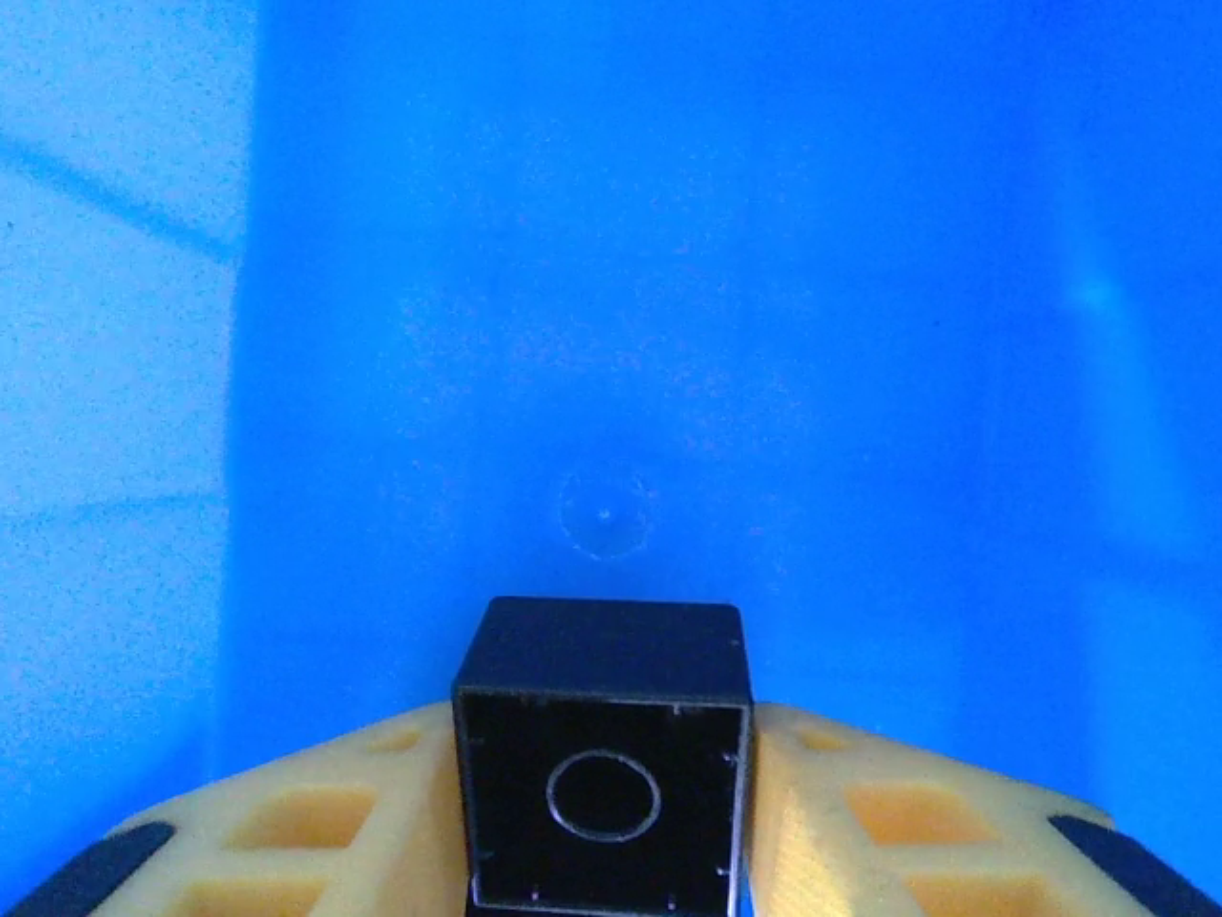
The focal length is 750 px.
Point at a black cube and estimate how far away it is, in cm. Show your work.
Pixel: (604, 711)
Edge pixels: (459, 754), (749, 760)
Size in the image = √((749 − 459)² + (760 − 754)²) = 290 px
Actual size ≈ 3.1 cm
Distance from the camera = focal length × actual size / size in the image = 750 × 3.1 / 290 = 8.0 cm
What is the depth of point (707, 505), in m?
0.125
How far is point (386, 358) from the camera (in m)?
0.123
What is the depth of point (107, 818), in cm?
10.9
